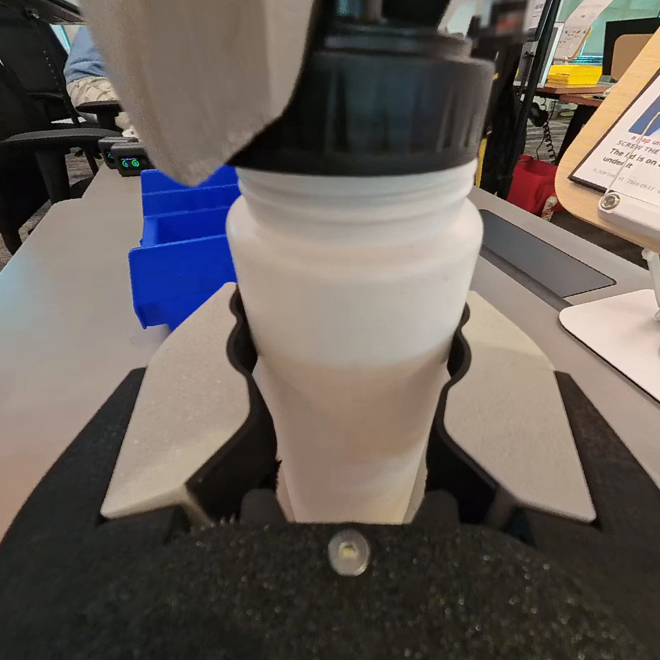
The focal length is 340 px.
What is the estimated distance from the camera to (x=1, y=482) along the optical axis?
0.233m

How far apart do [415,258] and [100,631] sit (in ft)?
0.247

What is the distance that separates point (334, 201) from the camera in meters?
0.065

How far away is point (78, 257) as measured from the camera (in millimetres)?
456

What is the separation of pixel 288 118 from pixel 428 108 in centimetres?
2.4

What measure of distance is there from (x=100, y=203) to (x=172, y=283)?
1.492 ft

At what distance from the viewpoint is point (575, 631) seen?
42 mm

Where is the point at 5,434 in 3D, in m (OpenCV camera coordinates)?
(-0.226, 0.071, 0.260)

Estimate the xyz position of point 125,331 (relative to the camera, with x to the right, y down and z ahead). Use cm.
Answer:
(-19.3, -0.1, 34.1)

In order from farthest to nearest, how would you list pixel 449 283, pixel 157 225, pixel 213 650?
pixel 157 225, pixel 449 283, pixel 213 650

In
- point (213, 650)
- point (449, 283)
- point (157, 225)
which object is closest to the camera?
point (213, 650)

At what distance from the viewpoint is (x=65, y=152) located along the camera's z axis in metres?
0.861

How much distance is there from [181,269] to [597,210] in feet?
1.065

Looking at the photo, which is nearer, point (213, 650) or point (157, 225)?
point (213, 650)

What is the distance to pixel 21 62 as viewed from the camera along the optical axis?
1.442 meters

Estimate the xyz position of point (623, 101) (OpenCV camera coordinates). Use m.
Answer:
(0.236, -0.185, 0.249)

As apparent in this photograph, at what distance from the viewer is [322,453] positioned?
119 mm

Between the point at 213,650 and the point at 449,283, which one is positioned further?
the point at 449,283

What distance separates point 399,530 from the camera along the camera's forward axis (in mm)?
53

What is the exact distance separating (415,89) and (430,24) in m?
0.047

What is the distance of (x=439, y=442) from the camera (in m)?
0.071
